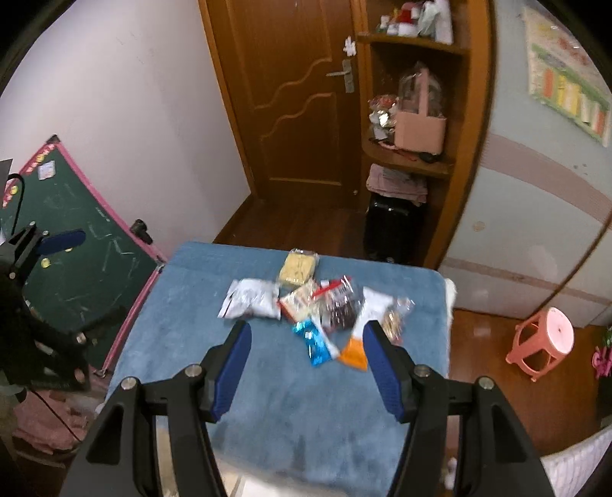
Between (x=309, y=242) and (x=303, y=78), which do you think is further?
(x=309, y=242)

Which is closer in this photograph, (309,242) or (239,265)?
(239,265)

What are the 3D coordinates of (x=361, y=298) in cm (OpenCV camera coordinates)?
(9.6, 6.2, 39.8)

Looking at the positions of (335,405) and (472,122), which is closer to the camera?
(335,405)

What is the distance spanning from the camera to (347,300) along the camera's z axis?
1.295 ft

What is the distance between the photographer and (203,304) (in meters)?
0.46

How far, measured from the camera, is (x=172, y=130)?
91.1 cm

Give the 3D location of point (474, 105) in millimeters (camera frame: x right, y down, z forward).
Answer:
(412, -387, 364)

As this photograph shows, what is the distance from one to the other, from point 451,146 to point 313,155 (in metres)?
0.96

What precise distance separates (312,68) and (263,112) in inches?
16.85

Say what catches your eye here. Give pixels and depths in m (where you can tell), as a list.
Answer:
- white bag [251,298]: 0.406 m
- dark packet [339,308]: 0.395 m
- pink bag [421,126]: 0.606 m
- wooden door [298,96]: 1.058 m
- pink stool [543,340]

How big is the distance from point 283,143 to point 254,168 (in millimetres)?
338

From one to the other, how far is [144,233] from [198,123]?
2.591 ft

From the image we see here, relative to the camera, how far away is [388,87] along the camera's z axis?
2.807 ft

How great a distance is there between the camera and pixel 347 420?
296mm

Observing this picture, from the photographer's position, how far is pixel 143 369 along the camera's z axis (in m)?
0.37

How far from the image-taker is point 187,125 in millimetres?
992

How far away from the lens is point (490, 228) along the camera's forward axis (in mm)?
628
